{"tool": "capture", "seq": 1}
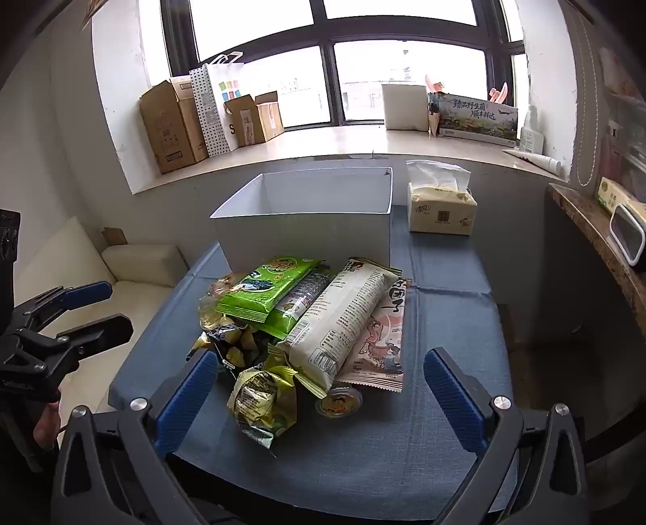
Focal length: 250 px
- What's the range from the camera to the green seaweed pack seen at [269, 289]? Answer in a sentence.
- From the lens, the green seaweed pack seen at [269, 289] is about 289 mm away.
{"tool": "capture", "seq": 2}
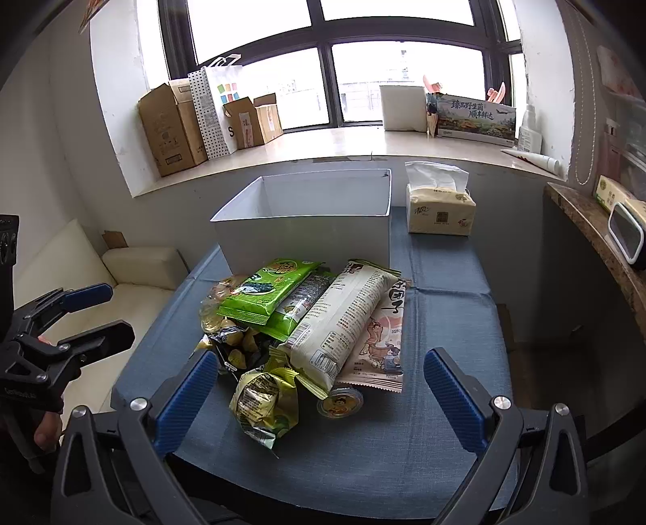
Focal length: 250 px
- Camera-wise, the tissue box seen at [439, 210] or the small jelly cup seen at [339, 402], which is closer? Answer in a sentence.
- Of the small jelly cup seen at [339, 402] and the tissue box seen at [439, 210], the one nearer the lens is the small jelly cup.
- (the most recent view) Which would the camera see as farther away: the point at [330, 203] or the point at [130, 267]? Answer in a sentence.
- Between the point at [330, 203] and the point at [130, 267], the object deeper in the scene is the point at [130, 267].
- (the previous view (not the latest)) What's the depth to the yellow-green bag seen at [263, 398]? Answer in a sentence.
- The camera sees the yellow-green bag seen at [263, 398] at a depth of 212 mm.
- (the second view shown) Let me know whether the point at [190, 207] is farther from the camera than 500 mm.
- Yes.
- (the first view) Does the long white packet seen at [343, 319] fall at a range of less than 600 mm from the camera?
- Yes.
